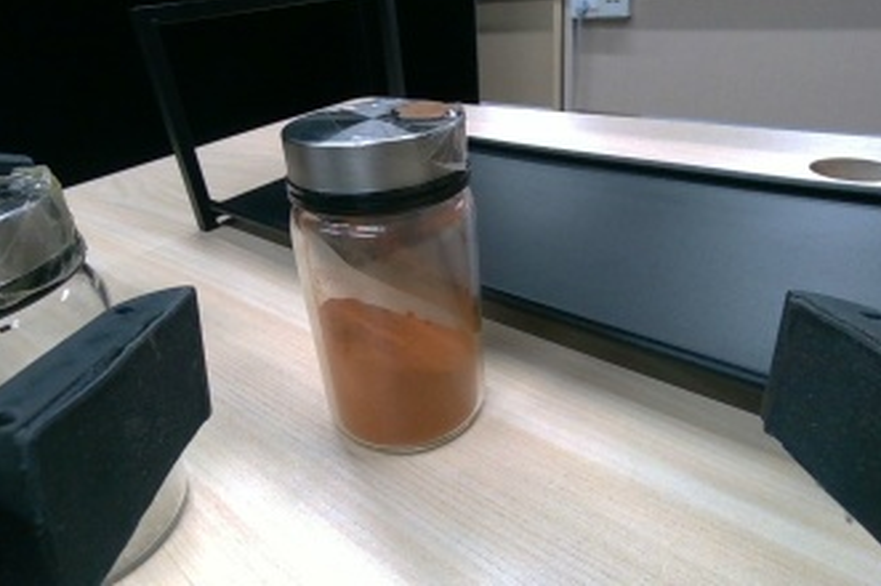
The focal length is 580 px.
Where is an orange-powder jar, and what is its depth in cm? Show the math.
Pixel: (389, 273)
Edge pixels: (303, 283), (478, 267)
Apparent size = √((478 - 303)² + (283 - 267)²) = 176 px
Physical size ≈ 6.2 cm
Distance from the camera = focal length · physical size / apparent size = 580 · 6.2 / 176 = 20.4 cm
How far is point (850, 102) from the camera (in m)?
1.37
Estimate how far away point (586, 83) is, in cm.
176.3
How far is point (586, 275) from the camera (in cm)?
31.0
